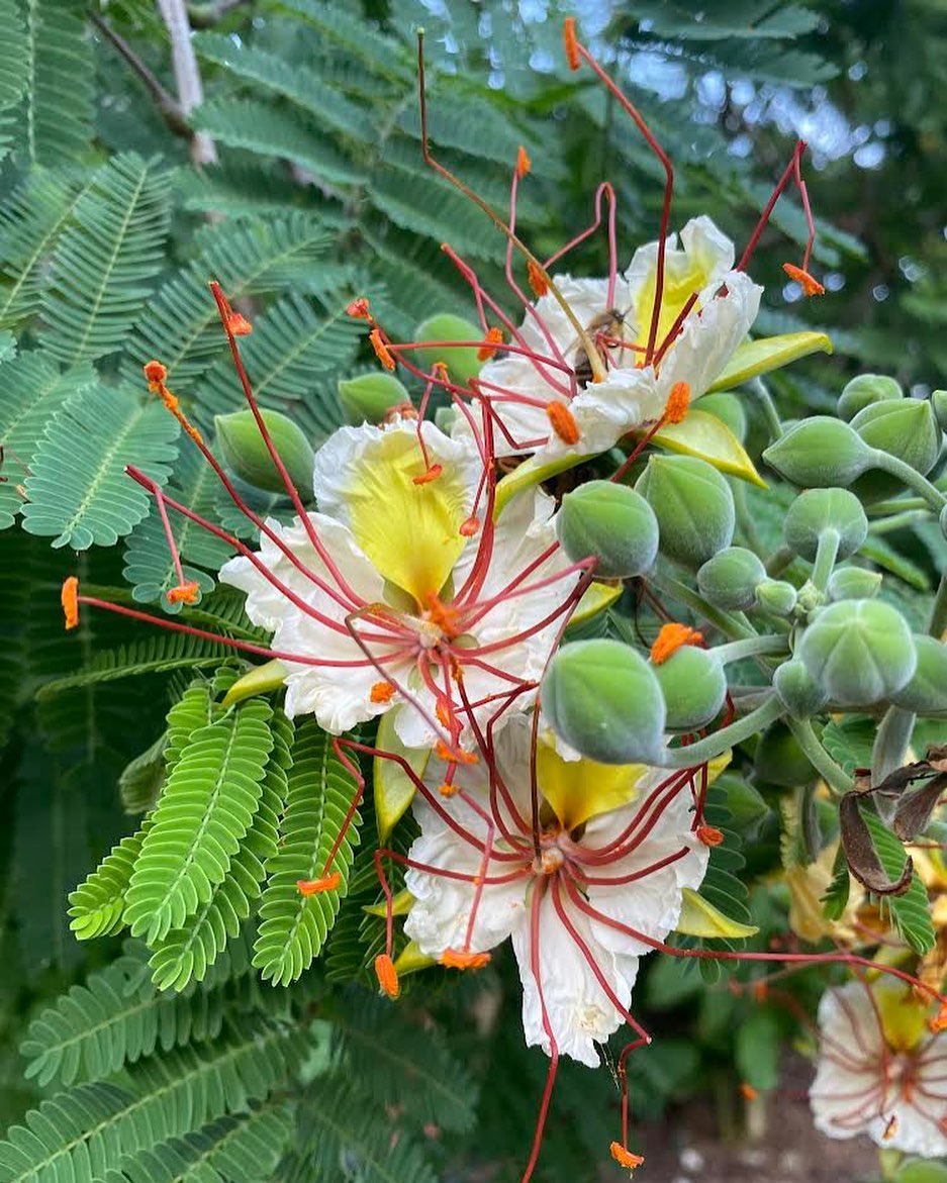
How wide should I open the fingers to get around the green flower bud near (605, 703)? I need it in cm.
2.0
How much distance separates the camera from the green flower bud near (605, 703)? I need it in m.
0.293
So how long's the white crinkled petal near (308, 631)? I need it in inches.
1.7
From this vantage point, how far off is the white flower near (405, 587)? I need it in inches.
13.9
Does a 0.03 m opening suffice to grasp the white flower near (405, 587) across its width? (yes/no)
No
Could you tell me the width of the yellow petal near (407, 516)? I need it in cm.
2.5
